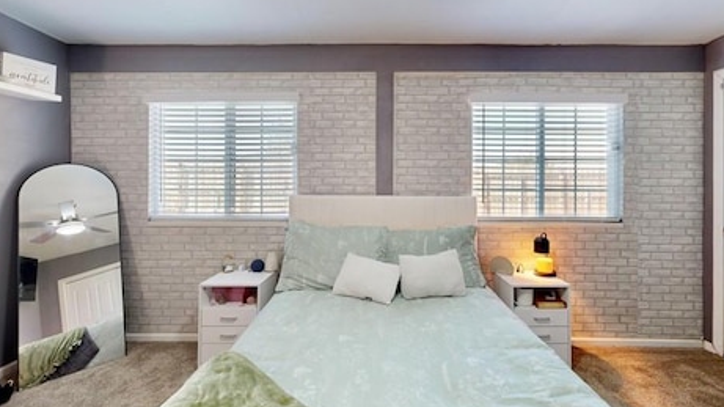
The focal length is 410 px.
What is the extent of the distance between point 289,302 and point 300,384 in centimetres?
106

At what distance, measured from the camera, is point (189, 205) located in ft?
12.1

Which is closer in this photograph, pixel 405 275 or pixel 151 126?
pixel 405 275

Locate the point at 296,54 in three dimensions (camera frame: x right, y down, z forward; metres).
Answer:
(-0.55, -1.27, 3.46)

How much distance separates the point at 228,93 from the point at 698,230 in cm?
409

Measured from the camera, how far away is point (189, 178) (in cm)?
367

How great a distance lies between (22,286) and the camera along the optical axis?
3.05m

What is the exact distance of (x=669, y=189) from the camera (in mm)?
3308

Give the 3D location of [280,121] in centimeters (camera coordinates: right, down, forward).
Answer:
(-69, -71, 357)

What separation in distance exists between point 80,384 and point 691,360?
4.40 meters

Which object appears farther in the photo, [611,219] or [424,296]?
[611,219]

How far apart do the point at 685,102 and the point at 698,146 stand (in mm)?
379

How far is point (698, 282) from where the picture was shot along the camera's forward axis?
3.33m

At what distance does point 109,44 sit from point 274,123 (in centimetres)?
151

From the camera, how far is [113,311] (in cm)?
342

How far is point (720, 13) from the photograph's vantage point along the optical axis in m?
2.58

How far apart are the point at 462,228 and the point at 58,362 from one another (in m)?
3.00

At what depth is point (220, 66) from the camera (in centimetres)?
351

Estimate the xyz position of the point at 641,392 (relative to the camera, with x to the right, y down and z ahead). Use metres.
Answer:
(1.82, 1.22, 2.67)

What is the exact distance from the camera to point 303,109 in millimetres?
3487
